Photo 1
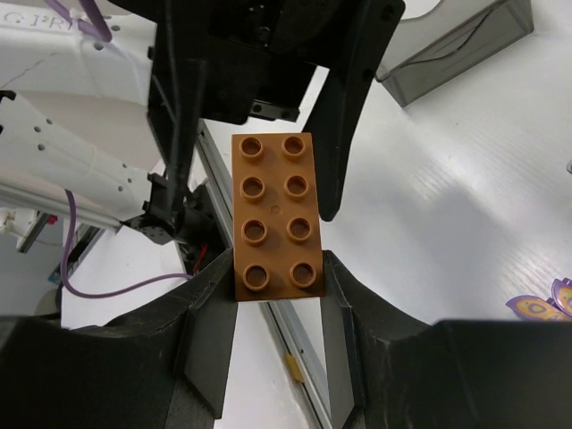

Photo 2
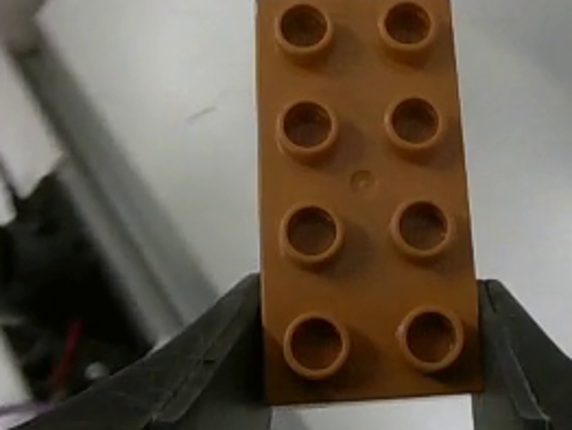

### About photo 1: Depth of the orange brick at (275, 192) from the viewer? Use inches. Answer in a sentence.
The orange brick at (275, 192) lies at roughly 5.1 in from the camera.

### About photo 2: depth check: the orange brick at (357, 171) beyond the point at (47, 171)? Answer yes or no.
No

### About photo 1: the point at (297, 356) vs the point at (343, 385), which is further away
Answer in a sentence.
Ranking the point at (297, 356) and the point at (343, 385) by depth, the farther comes out as the point at (297, 356).

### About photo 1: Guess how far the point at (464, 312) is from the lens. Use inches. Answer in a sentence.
The distance between the camera and the point at (464, 312) comes out to 12.6 in.

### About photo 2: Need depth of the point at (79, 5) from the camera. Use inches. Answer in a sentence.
The point at (79, 5) is at a depth of 29.3 in.

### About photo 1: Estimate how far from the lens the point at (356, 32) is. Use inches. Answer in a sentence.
The depth of the point at (356, 32) is 7.1 in.

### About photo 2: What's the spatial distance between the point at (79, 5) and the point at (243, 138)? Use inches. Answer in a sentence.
Going straight from the point at (79, 5) to the point at (243, 138) covers 10.5 in.

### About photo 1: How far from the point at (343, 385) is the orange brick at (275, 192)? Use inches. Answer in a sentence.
Between the orange brick at (275, 192) and the point at (343, 385), the distance is 2.8 in.

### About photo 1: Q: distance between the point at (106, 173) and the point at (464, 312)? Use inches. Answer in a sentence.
The point at (106, 173) and the point at (464, 312) are 17.1 in apart.

